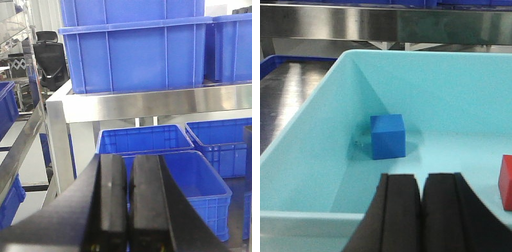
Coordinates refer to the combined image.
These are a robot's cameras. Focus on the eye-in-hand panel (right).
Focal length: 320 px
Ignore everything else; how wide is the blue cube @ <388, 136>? Best guess: 1.4 inches.
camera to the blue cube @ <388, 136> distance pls The camera is 12.7 inches from the blue cube @ <388, 136>.
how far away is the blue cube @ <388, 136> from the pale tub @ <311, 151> roughly 4.0 inches
